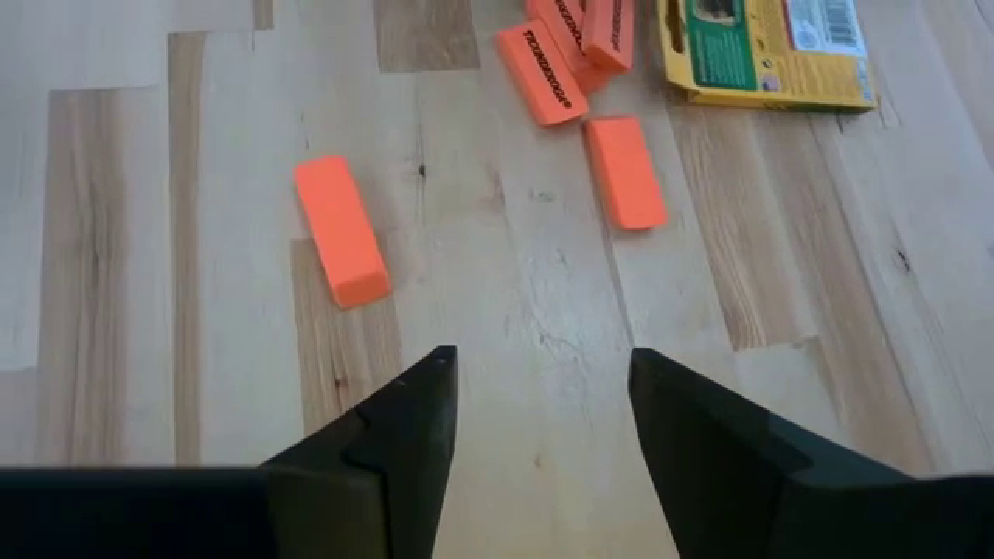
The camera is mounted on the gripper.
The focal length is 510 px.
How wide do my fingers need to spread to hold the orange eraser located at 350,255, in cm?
2.0 cm
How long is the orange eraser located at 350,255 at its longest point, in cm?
5.9 cm
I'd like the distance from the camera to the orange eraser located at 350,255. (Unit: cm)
19.0 cm
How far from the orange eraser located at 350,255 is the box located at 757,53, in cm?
21.7 cm
